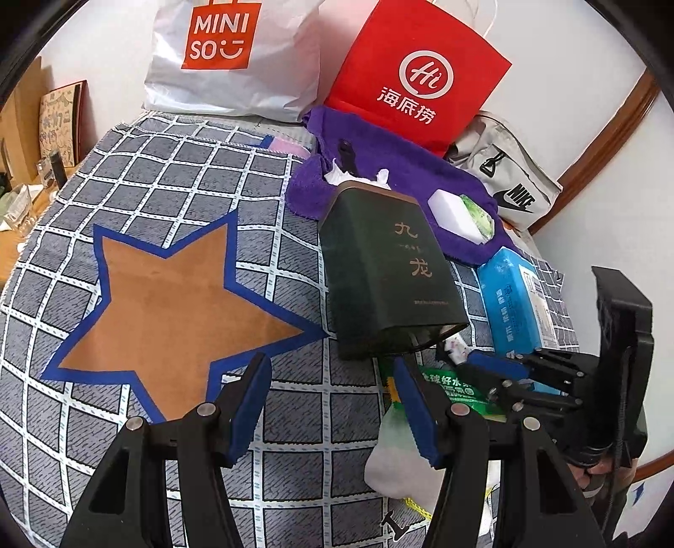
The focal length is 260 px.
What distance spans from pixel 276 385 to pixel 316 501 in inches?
3.22

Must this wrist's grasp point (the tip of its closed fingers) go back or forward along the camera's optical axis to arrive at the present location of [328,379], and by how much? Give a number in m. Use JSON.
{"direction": "forward", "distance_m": 0.035}

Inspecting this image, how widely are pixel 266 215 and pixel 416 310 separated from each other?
5.65 inches

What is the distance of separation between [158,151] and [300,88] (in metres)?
0.198

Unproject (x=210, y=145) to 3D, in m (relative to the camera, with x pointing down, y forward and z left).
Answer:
(-0.165, 0.232, 0.137)

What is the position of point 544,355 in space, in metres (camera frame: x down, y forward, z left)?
(0.056, 0.171, -0.191)

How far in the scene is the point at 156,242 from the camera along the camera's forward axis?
0.160 m

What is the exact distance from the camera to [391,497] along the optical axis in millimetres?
124

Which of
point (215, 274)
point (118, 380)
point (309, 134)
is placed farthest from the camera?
point (309, 134)

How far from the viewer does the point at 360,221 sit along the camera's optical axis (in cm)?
16.7

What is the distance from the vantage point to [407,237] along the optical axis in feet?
0.567

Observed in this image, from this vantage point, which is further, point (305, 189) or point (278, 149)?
point (278, 149)

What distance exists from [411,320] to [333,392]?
2.77 inches

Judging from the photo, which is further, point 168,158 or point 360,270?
point 168,158

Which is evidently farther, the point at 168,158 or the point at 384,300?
the point at 168,158

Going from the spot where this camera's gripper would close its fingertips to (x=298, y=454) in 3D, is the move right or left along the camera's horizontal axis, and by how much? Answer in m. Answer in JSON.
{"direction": "left", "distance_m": 0.021}

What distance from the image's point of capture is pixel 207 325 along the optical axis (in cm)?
15.1

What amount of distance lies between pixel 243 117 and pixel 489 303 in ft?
1.329

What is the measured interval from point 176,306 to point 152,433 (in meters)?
0.103

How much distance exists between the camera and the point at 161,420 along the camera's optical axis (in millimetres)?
112

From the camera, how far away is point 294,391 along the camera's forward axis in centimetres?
15.5

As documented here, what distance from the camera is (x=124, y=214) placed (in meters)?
0.156

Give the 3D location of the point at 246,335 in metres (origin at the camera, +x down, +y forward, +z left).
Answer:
(0.027, 0.158, 0.055)

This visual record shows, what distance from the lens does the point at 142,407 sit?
0.362 feet

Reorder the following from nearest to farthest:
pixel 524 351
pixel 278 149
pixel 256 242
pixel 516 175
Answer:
1. pixel 256 242
2. pixel 524 351
3. pixel 278 149
4. pixel 516 175

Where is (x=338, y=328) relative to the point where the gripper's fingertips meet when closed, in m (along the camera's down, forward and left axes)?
(-0.010, 0.051, -0.004)

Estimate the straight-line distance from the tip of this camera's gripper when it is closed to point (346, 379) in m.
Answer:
0.049
